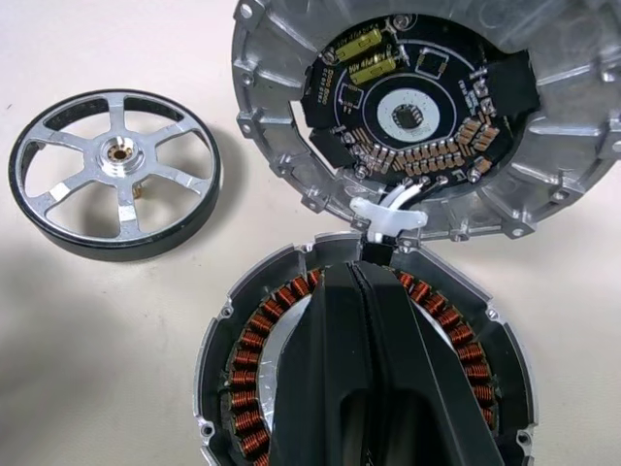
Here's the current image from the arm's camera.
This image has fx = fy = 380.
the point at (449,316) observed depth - 0.12 metres
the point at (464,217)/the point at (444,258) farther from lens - the point at (444,258)
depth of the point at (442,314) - 0.12 metres
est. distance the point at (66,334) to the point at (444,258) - 0.16 metres
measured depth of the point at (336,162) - 0.12 metres
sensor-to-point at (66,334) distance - 0.15 metres
